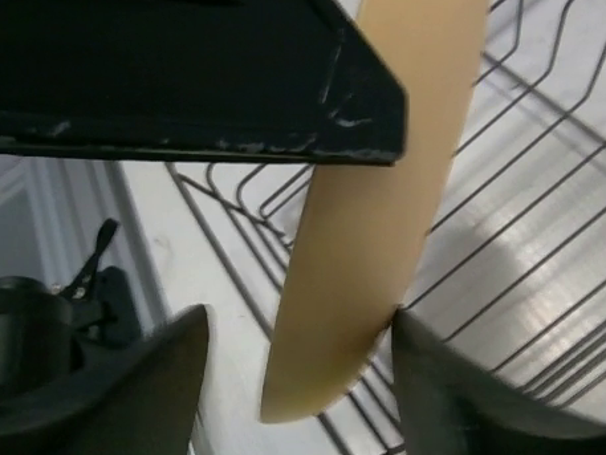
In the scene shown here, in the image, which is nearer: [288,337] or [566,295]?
[288,337]

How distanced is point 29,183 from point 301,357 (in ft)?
1.663

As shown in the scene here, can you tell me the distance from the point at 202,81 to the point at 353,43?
0.027 meters

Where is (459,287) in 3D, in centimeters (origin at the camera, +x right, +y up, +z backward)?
(9.9, -3.8, -32.6)

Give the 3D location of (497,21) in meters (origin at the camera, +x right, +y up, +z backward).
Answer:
(0.146, 0.153, -0.392)

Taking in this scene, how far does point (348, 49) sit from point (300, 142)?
1.8 centimetres

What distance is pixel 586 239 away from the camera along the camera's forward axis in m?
0.307

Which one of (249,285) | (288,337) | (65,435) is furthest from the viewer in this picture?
(249,285)

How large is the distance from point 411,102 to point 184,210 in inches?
14.38

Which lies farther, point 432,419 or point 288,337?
point 288,337

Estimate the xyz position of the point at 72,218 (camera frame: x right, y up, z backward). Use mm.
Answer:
(-216, 8, -492)

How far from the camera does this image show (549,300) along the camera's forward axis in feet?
0.992

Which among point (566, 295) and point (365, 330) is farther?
point (566, 295)

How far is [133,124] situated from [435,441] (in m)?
0.070

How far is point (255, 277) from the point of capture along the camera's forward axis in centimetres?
39.2

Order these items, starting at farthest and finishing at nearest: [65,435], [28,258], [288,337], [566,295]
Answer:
1. [28,258]
2. [566,295]
3. [288,337]
4. [65,435]

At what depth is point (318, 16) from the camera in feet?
0.279

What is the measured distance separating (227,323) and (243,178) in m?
0.121

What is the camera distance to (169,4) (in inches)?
2.99

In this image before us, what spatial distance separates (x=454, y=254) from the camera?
13.23 inches

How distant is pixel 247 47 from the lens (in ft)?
0.265

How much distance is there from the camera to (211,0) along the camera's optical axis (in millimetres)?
78

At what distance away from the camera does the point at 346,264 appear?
10.9cm
